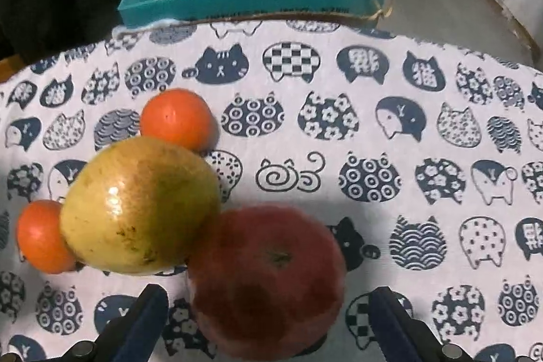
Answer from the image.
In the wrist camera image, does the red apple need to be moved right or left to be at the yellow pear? left
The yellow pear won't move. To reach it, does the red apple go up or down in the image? up
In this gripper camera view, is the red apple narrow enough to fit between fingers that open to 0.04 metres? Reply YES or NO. NO
